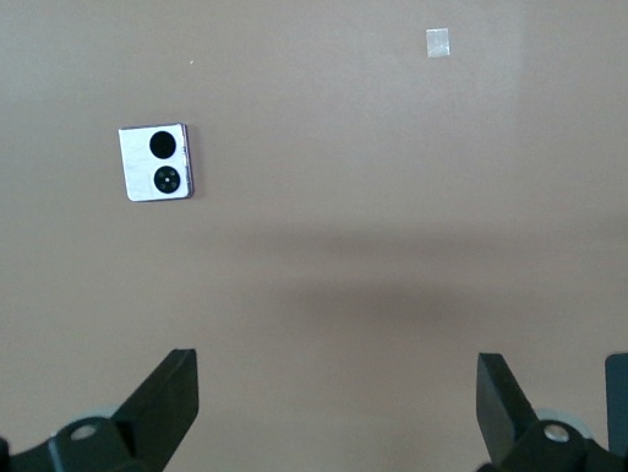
### What's the offset between my fingertips and the lilac-white flip phone at pixel (158,163), per axis of my own frame?
The arm brings its fingertips to the lilac-white flip phone at pixel (158,163) by translating the gripper 23.1 centimetres left, 5.1 centimetres up and 38.2 centimetres forward.

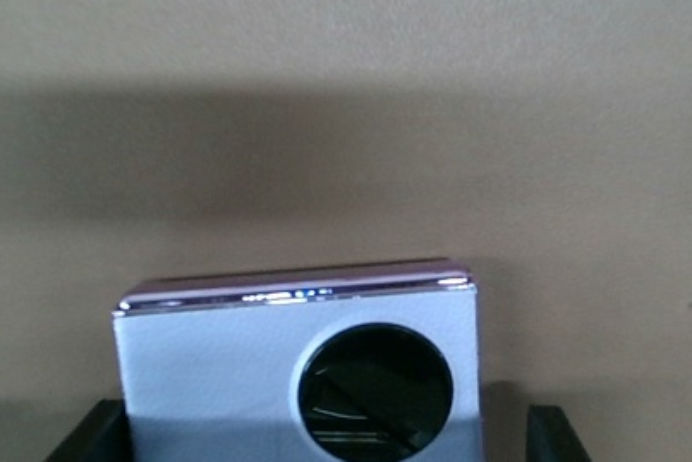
### What's the offset between my fingertips and the phone at pixel (224,401), per axis of my own frame?
The arm brings its fingertips to the phone at pixel (224,401) by translating the gripper 2.1 centimetres left, 1.6 centimetres up and 2.6 centimetres back.

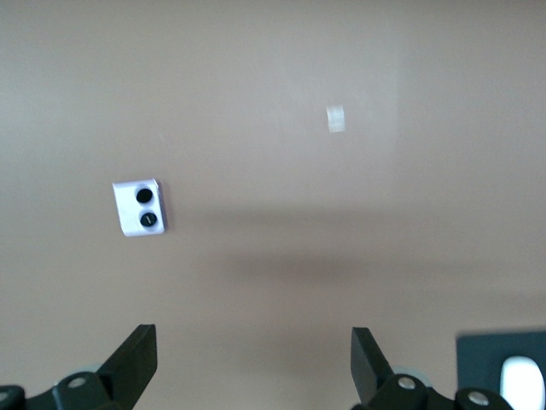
### What's the offset between my fingertips and the lilac flip phone at pixel (141,207), per axis of my own frame?
The arm brings its fingertips to the lilac flip phone at pixel (141,207) by translating the gripper 21.2 centimetres left, 3.0 centimetres up and 38.3 centimetres forward.

